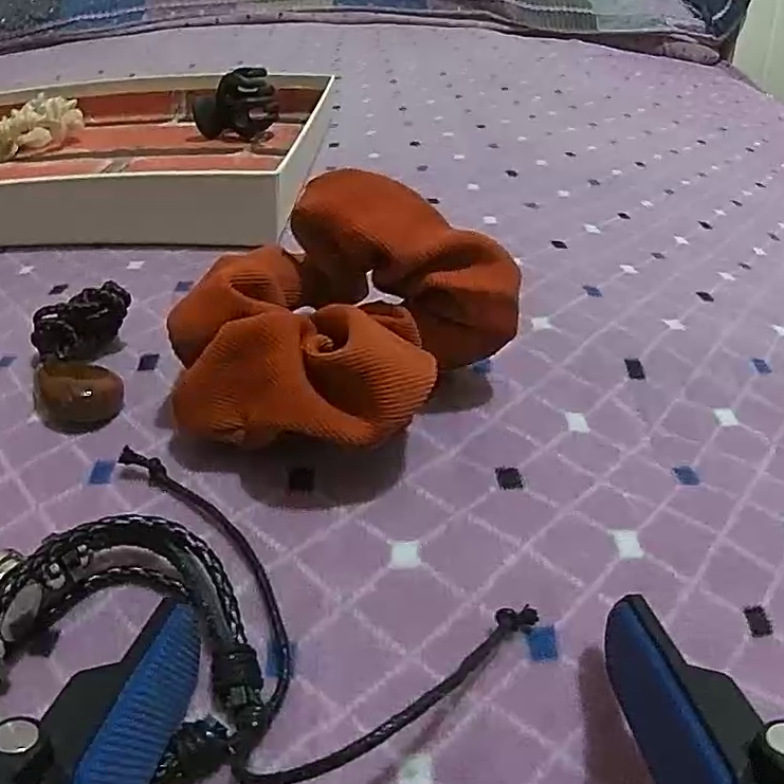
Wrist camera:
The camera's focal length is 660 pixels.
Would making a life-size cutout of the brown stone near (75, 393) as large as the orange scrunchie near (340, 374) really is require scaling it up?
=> Yes
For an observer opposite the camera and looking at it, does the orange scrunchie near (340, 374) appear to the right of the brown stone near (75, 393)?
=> No
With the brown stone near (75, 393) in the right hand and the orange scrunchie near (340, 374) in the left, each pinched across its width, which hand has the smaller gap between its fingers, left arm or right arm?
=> Right arm
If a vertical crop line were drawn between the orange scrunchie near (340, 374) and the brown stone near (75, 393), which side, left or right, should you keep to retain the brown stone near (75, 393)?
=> Left
